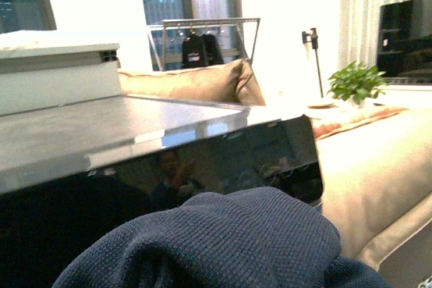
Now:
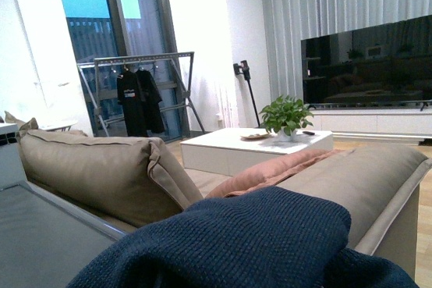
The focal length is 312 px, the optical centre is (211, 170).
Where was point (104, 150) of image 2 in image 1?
[191, 76]
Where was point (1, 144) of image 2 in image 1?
[106, 60]
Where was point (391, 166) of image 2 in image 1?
out of view
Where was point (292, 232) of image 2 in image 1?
on the gripper
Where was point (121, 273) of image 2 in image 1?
on the gripper
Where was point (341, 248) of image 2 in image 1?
on the gripper
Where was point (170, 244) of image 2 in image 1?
on the gripper
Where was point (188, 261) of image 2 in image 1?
on the gripper
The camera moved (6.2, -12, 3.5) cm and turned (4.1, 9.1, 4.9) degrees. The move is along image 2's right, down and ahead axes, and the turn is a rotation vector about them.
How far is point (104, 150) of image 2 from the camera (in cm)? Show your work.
In image 1: (191, 76)
Lens distortion: small
Corrected for the turn = (191, 76) rotated by (-4.1, -9.1, -4.9) degrees = (134, 102)
Shift in y = 102 - 150 = -48 px
Pixels from centre = 102 - 170 = -68 px
Depth = (focal length * move down - pixels from centre * move ahead) / shift = (312 * (-12) - (-68) * 3.5) / (-48) = (-3744 - (-238)) / (-48) = -3506 / (-48) = 73.0 cm
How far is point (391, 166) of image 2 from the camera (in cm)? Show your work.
In image 1: out of view, so can't triangulate
Estimated depth: about 85.4 cm
